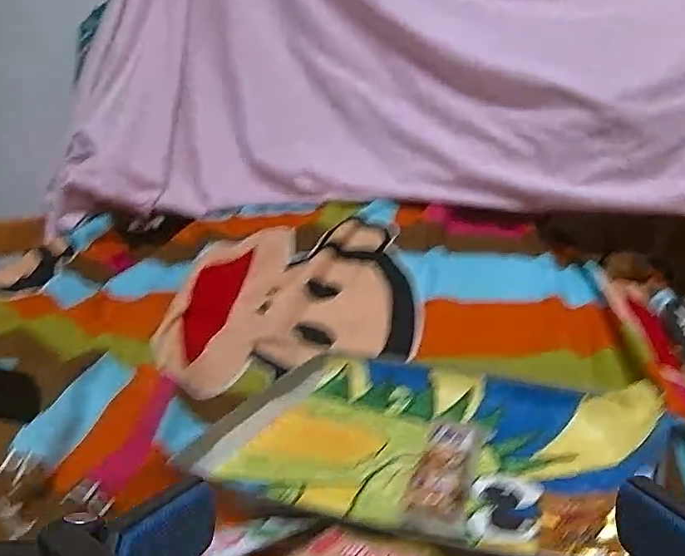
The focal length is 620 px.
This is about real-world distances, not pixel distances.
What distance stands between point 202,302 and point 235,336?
0.06 m

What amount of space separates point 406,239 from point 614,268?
0.28 m

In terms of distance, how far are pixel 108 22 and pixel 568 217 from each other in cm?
87.8

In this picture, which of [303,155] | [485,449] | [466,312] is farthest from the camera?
[303,155]

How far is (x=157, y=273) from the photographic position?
0.79 metres

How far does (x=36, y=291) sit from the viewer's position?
0.75 meters

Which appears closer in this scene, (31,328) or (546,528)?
(546,528)

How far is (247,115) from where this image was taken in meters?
1.00

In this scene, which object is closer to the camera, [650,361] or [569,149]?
[650,361]

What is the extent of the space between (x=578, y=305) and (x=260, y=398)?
37.3 cm

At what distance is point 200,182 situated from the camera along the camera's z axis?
99.9 centimetres

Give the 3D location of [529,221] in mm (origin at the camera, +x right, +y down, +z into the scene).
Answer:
(258, -81, 834)

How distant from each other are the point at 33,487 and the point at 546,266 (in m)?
0.61

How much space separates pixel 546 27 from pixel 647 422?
0.58 meters

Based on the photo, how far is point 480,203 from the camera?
823 millimetres

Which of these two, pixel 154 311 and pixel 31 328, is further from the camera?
pixel 154 311

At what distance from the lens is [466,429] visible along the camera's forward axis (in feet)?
1.54

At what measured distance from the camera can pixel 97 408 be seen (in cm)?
52.3

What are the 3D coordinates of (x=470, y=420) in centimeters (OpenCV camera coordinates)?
(11.4, 12.8, 54.0)

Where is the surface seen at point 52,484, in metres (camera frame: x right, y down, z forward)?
(-0.217, 0.145, 0.404)

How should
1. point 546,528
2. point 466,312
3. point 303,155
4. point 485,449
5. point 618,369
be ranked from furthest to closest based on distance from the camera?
point 303,155
point 466,312
point 618,369
point 485,449
point 546,528

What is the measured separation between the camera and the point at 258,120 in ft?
3.27

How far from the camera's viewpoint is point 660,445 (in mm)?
408
